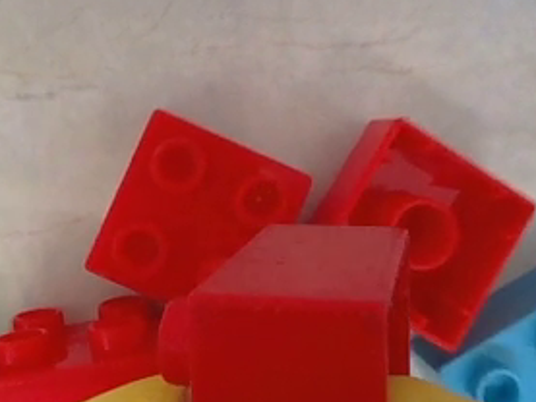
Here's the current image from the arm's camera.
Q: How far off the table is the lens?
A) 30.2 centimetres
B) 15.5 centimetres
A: B
